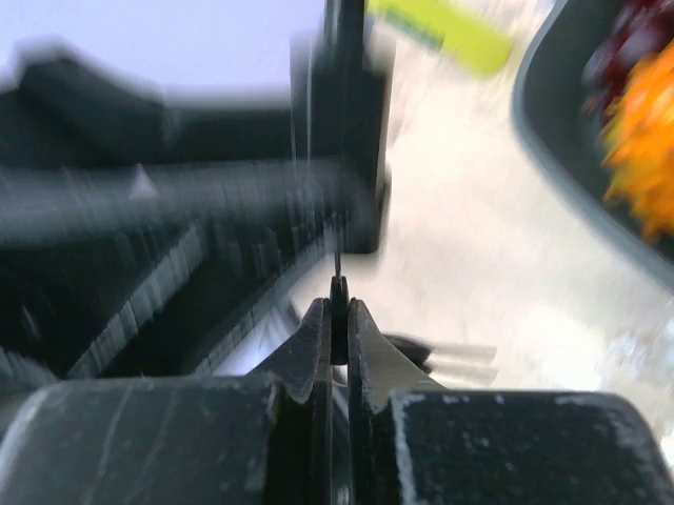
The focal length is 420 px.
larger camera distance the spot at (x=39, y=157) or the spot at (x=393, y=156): The spot at (x=393, y=156).
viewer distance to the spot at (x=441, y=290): 38.6 cm.
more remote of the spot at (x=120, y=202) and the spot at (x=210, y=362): The spot at (x=210, y=362).
